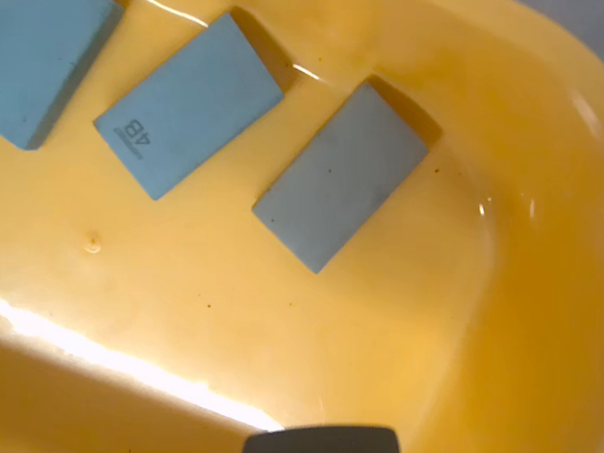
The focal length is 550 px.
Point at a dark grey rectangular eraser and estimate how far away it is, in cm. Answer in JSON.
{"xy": [367, 149], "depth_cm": 14.3}
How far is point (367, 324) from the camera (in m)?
0.161
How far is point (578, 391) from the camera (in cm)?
11.4
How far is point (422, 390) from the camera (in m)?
0.165
